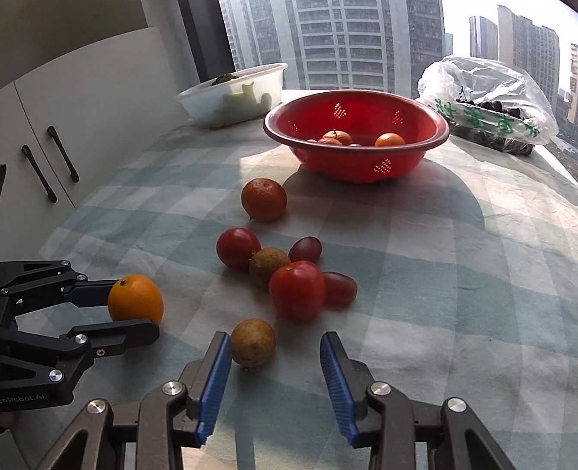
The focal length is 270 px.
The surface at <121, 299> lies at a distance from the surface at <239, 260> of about 8 cm.
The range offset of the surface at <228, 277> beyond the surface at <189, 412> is 12 cm.
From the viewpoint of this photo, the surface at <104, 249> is 23 cm away.
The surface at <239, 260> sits 17 cm from the camera.
